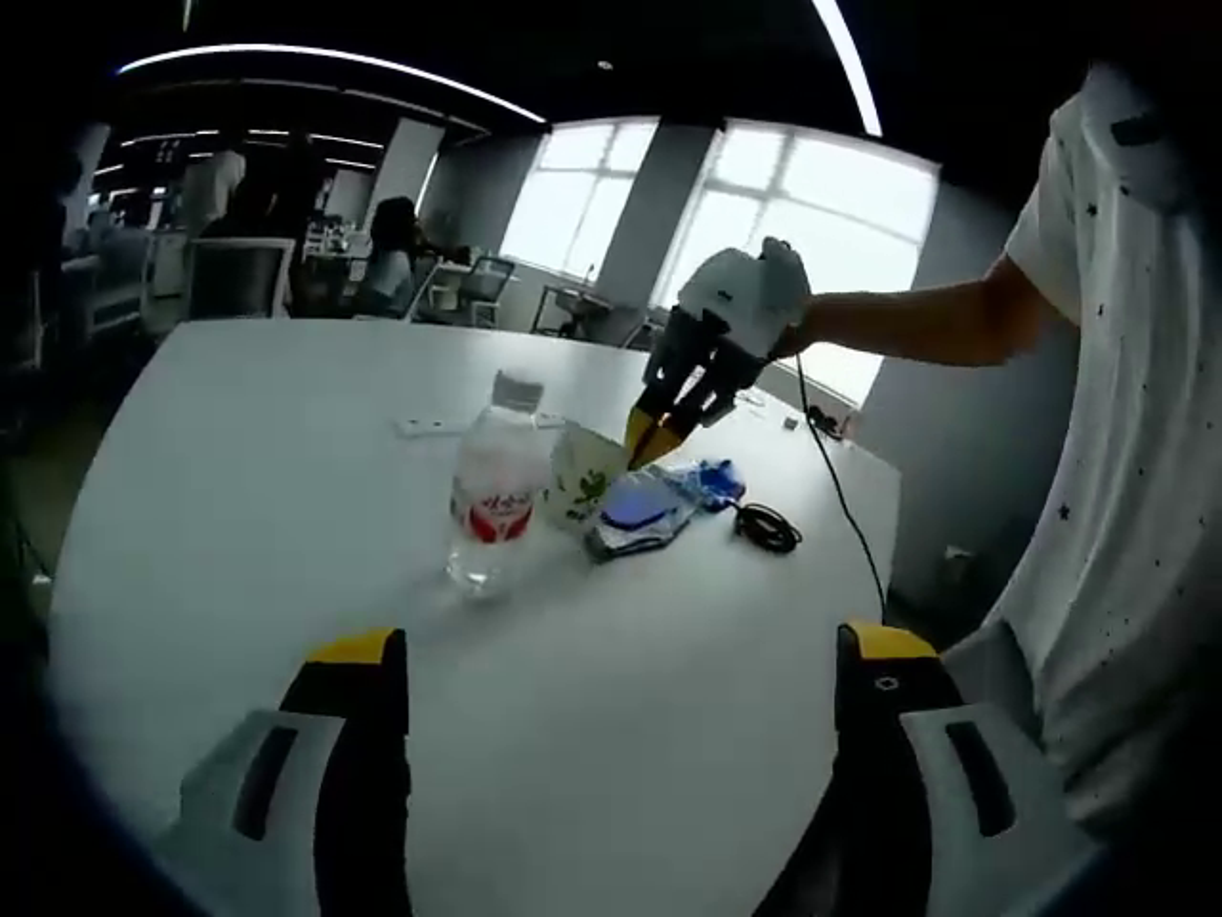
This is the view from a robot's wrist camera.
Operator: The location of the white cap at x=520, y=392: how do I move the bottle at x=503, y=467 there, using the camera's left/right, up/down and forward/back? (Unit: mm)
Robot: Right by 13 millimetres, then up by 45 millimetres, then back by 10 millimetres
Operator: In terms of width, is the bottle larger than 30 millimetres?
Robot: Yes
